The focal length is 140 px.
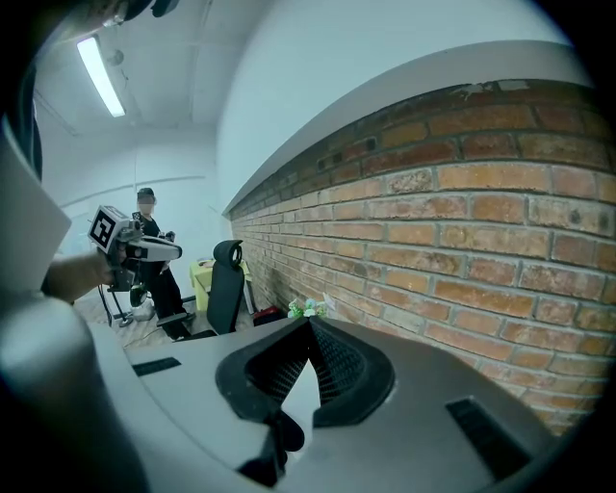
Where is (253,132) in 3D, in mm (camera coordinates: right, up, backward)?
(-267, 542, -559)

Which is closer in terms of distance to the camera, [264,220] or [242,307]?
[264,220]

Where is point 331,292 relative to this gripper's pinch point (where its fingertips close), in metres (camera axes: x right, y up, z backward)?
(0.091, -0.126, -0.448)

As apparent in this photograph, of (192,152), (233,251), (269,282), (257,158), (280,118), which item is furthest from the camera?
(192,152)

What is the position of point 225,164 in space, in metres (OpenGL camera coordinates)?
(-0.866, 0.849, -1.254)

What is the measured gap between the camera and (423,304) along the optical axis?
28.7cm

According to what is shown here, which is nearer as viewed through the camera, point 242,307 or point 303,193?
point 303,193

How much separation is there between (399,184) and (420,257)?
0.176 metres

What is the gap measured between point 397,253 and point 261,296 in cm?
144.4

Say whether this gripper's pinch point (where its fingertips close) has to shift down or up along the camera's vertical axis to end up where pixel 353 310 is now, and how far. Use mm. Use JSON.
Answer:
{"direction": "down", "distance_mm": 171}

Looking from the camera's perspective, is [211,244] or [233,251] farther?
[211,244]

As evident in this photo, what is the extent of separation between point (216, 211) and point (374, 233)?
2608mm

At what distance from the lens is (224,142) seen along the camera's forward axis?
1.233 meters

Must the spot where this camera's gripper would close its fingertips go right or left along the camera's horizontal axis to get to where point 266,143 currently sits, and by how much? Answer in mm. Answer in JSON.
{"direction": "left", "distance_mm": 160}

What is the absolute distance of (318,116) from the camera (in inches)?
10.75

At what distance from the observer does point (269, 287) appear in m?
1.182

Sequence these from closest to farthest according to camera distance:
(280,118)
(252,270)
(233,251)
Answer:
(280,118), (233,251), (252,270)

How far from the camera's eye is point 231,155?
99.2 cm

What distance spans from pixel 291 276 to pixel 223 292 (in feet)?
1.399

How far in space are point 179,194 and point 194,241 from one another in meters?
0.830

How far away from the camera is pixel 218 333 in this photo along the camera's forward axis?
755 millimetres

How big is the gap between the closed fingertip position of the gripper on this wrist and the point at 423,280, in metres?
0.327

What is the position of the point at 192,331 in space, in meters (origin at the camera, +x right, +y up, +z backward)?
(-1.516, -1.101, -1.421)

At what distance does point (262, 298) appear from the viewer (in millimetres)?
1446

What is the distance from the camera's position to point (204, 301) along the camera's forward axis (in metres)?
1.298

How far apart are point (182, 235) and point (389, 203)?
109.10 inches

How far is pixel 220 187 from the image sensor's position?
1.707m
